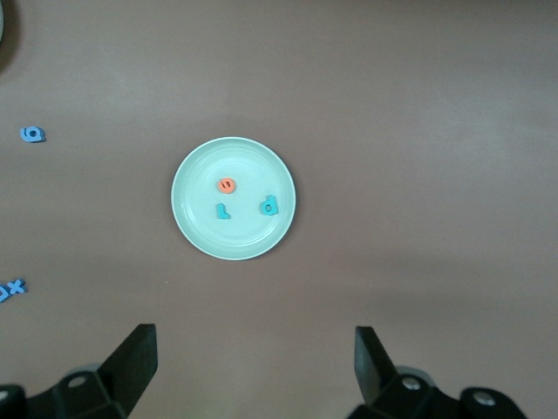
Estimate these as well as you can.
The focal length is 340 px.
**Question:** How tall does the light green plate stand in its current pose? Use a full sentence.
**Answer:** As it sits, the light green plate is 2.1 centimeters tall.

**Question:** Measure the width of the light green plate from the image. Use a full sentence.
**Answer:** For the light green plate, the width is 19.8 centimeters.

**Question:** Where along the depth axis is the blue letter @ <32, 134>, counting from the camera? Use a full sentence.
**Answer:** As far as I can tell, the blue letter @ <32, 134> is 55.2 centimeters from the camera.

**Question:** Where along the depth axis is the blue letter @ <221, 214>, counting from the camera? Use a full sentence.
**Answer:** The image puts the blue letter @ <221, 214> at a depth of 56.1 centimeters.

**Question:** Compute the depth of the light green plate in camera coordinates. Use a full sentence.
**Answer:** The light green plate has a depth from the camera of 56.7 centimeters.

